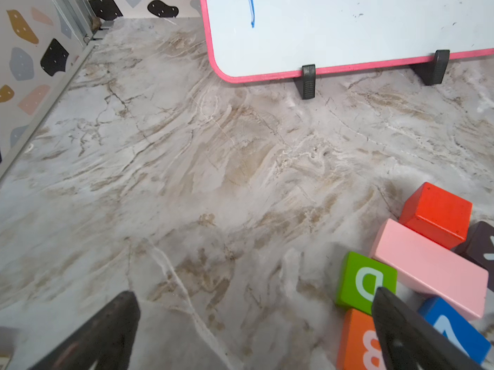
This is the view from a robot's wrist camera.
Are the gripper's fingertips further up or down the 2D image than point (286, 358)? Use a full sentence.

The gripper's fingertips are further up in the 2D image.

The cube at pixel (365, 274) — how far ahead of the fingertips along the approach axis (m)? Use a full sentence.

The approach-axis offset between the TCP and the cube at pixel (365, 274) is 0.037 metres.

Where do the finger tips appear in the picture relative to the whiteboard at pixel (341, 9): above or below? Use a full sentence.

In the picture, the finger tips are below the whiteboard at pixel (341, 9).

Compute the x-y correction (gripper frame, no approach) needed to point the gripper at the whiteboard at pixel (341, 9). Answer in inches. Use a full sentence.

The in-plane displacement from the gripper axis to the whiteboard at pixel (341, 9) amounts to 3.3 inches to the right and 4.4 inches up.

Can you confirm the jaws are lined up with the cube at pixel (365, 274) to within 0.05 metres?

No

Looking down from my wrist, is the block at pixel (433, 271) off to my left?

No

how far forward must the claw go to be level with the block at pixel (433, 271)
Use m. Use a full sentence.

The axial distance from the jaws to the block at pixel (433, 271) is 0.037 metres.

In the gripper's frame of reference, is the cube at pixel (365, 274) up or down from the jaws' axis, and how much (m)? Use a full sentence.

The gripper's vertical error to the cube at pixel (365, 274), expressed in its own frame, is 0.029 metres down.

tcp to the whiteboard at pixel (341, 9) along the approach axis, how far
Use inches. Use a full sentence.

Depth-wise, along the approach, the whiteboard at pixel (341, 9) lies in front of the fingers by 7.9 inches.

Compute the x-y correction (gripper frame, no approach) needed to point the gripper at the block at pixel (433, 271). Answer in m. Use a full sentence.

Aligning the claw with the block at pixel (433, 271) in gripper coordinates takes 0.106 metres to the right and 0.027 metres down.

